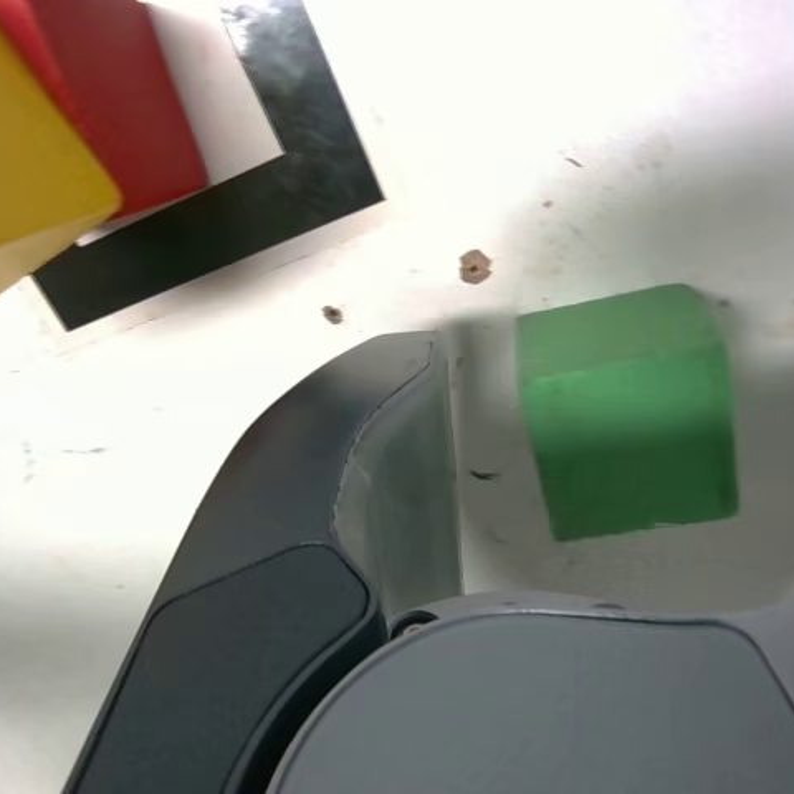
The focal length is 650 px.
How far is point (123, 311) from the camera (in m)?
0.173
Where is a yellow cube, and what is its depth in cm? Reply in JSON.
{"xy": [10, 186], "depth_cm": 9.5}
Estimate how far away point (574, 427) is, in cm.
12.8
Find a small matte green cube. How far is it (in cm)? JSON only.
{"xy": [626, 373], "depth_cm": 12.4}
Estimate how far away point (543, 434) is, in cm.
12.9
